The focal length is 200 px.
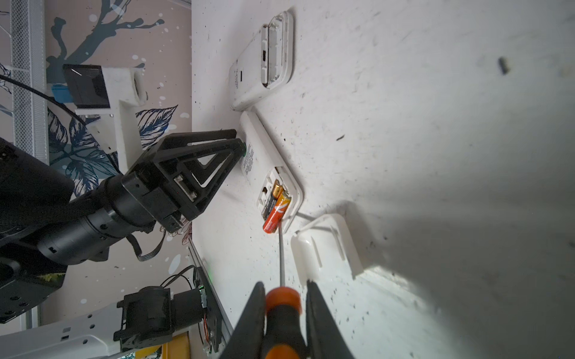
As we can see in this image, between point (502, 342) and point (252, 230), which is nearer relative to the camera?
point (502, 342)

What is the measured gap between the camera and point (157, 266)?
671 millimetres

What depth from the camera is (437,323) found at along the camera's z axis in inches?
3.33

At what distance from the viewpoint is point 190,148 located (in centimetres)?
19.0

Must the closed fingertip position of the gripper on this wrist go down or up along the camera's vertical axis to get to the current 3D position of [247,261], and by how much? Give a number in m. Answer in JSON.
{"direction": "down", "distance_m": 0.053}

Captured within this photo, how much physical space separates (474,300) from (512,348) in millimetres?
14

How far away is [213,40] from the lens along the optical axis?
39.6cm

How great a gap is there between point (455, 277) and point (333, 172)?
0.074 metres

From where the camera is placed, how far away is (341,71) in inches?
4.84

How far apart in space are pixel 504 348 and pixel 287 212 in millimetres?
123

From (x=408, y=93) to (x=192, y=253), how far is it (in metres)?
0.706

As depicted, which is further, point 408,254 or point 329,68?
point 329,68

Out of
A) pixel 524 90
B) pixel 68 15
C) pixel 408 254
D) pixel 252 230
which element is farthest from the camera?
pixel 68 15

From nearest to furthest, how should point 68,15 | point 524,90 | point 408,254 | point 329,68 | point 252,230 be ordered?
1. point 524,90
2. point 408,254
3. point 329,68
4. point 252,230
5. point 68,15

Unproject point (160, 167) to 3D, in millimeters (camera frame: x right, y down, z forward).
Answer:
(-109, -7, 174)

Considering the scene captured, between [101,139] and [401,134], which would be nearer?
[401,134]

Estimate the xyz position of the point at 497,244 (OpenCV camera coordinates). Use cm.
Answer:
(7.2, 2.2, 6.9)

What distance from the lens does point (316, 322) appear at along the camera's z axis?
2.48 inches

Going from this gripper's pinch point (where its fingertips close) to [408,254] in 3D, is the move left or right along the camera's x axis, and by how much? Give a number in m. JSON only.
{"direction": "right", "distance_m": 0.058}

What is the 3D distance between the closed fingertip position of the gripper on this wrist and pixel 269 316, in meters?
0.023

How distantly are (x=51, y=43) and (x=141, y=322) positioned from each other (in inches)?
26.38

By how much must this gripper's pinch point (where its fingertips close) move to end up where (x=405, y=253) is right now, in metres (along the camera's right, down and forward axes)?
(0.057, -0.016, 0.001)

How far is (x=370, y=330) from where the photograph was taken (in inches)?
4.36

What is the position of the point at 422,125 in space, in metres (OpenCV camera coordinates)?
(0.058, -0.020, 0.086)

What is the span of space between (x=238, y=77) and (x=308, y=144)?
0.139 m

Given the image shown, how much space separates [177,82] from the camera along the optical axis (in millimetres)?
662

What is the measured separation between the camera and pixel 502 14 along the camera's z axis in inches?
2.61
